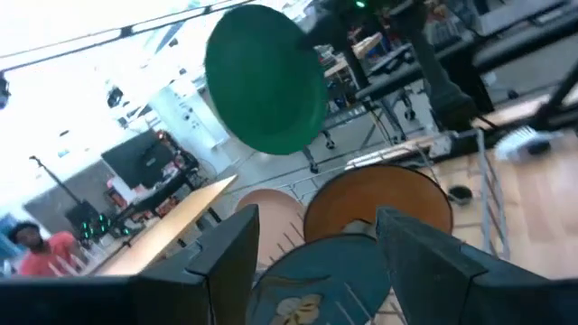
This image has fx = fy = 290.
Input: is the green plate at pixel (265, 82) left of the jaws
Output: yes
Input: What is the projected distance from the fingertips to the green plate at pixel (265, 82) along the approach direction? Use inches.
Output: 16.3in
